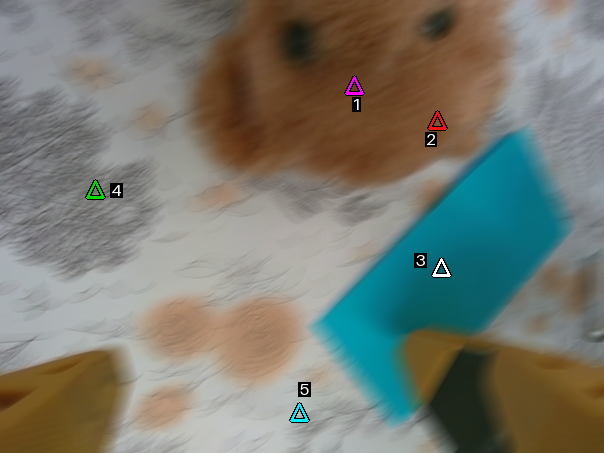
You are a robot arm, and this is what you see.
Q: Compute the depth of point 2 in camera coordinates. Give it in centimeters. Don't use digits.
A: thirteen centimetres
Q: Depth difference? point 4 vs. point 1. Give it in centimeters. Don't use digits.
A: three centimetres
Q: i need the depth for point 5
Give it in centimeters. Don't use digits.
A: twenty-one centimetres
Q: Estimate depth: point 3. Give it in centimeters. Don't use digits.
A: twenty-five centimetres
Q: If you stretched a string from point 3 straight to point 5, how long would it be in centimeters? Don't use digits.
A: thirteen centimetres
